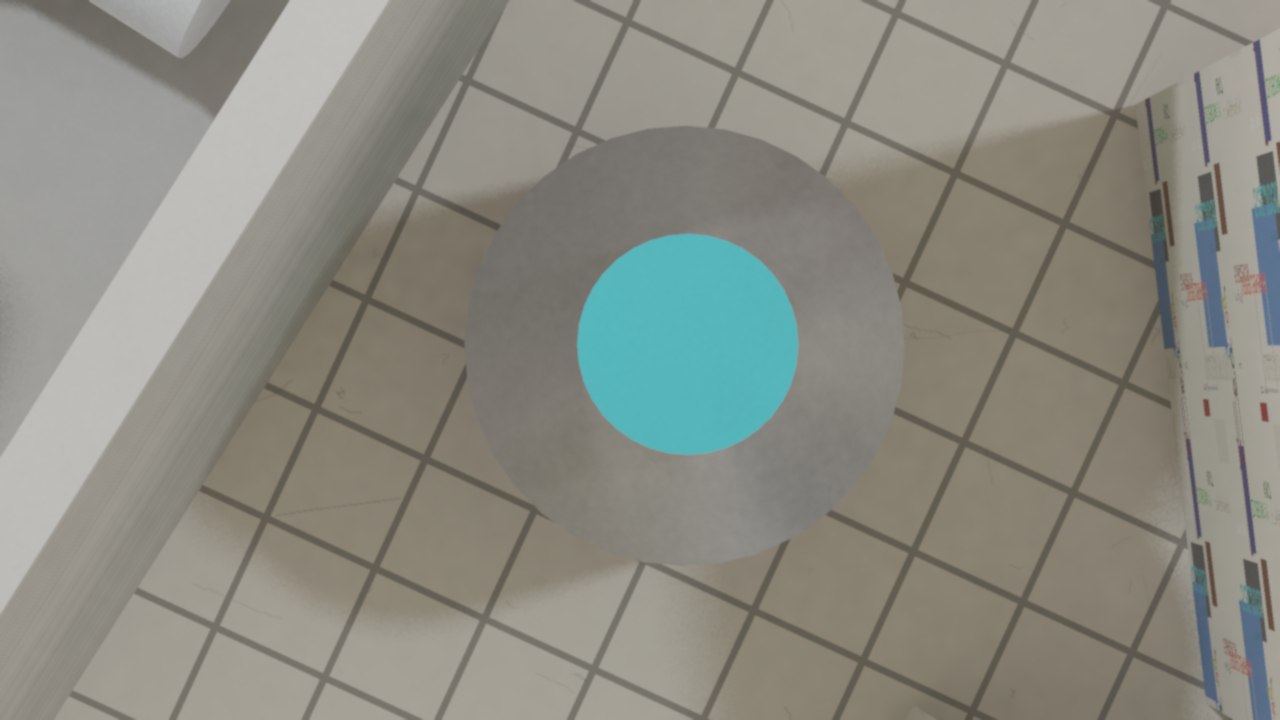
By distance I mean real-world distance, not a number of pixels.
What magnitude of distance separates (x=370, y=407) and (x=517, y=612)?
0.139ft

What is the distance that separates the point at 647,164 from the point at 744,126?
99 millimetres

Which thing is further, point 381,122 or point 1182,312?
point 1182,312

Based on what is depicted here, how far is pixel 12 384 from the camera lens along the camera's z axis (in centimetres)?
67.6

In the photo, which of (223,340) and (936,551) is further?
(936,551)

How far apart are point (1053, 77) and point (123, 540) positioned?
7.09 inches

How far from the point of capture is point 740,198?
0.58m

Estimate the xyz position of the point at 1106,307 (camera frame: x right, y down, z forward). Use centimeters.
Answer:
(7.8, -0.9, 67.9)

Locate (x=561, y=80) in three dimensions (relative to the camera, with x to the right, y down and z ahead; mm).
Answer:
(-13, -47, 679)

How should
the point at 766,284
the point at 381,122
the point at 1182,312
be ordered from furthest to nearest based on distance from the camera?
1. the point at 1182,312
2. the point at 381,122
3. the point at 766,284

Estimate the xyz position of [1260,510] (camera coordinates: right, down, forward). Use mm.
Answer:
(91, 22, 591)

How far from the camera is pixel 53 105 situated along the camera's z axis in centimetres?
67.6

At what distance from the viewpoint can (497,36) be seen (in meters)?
0.68

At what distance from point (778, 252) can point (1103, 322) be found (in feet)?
0.40

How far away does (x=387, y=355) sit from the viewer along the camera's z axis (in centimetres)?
67.9

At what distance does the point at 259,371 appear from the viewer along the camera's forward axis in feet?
2.14

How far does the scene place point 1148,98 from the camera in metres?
0.66

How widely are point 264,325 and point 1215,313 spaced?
14.4cm

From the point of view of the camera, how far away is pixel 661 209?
1.877 ft

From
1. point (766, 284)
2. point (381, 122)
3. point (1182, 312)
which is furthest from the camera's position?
point (1182, 312)

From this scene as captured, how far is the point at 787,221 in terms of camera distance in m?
0.58

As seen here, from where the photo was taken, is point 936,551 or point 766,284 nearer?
point 766,284

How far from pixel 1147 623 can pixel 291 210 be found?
0.20 metres
